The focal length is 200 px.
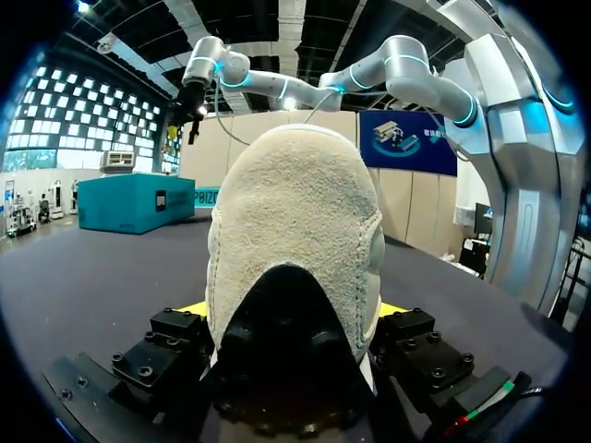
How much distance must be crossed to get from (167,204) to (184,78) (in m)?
0.383

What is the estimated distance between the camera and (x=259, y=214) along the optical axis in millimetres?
63

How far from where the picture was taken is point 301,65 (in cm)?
419.7

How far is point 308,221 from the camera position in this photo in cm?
6.2

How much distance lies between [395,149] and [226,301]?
79.71 inches

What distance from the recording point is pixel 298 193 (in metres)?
0.063

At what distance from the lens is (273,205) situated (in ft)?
0.208

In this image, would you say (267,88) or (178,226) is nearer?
(178,226)

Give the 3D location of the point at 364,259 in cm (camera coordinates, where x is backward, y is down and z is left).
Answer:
(-6.1, 1.1, -2.3)

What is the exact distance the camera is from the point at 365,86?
0.479m

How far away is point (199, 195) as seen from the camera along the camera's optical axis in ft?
5.083

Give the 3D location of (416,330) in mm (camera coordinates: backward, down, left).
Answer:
(-61, 44, -51)

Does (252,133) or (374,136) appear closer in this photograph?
(374,136)

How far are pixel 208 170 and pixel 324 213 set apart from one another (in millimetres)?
2691

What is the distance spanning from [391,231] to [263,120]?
2.104 m

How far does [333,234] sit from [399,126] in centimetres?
207.8

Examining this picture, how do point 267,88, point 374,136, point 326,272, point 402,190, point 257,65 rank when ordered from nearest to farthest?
point 326,272, point 267,88, point 374,136, point 402,190, point 257,65

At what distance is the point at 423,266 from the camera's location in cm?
27.6

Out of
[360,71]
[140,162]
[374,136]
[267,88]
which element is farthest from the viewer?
[140,162]

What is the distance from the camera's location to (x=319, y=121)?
2.025 m

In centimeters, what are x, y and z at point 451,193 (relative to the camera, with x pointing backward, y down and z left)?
(-207.1, -45.6, -221.2)

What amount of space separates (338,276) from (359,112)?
223.5cm

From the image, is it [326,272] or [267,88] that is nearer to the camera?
[326,272]
